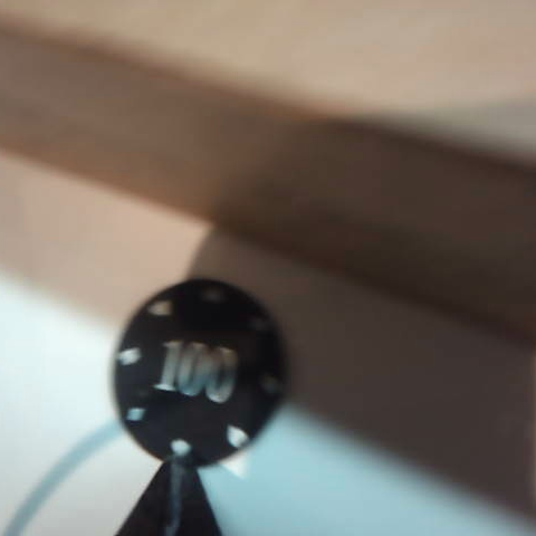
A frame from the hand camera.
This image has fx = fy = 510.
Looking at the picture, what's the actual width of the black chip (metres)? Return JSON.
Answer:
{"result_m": 0.034}
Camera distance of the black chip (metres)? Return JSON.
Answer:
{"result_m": 0.100}
